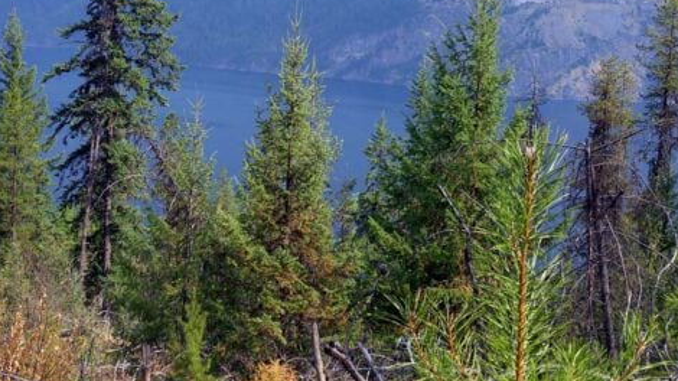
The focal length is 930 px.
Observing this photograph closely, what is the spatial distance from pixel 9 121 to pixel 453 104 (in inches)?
763

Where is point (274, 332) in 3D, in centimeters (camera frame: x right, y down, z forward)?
(-112, 242, 1615)

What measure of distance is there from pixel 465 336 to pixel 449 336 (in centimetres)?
8

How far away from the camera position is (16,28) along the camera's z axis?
2879 centimetres

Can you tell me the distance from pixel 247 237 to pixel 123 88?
7705mm

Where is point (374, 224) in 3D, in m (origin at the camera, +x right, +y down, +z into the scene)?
(0.53, 0.51, 14.47)

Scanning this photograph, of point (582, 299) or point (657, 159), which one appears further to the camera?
point (657, 159)

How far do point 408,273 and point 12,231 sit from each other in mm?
18882

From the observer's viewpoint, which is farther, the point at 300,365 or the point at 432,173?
the point at 300,365

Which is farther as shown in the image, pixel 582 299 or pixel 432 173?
pixel 432 173

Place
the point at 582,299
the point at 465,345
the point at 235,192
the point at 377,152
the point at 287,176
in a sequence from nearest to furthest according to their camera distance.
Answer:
the point at 465,345, the point at 582,299, the point at 287,176, the point at 377,152, the point at 235,192

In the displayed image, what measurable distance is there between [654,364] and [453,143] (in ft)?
39.9

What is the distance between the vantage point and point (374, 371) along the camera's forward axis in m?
3.74

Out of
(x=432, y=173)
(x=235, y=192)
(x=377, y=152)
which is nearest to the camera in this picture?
(x=432, y=173)

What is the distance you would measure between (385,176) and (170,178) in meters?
6.90

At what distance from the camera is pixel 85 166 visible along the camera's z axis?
23369 millimetres

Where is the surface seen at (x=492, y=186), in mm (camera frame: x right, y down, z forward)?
(351, -11, 2163)

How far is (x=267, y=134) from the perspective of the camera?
17.1 m

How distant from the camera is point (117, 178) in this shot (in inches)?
909

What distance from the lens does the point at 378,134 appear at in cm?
2514

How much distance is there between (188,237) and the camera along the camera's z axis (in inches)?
750

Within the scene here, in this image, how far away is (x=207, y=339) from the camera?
17.0 m

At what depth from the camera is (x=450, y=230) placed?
45.5 ft
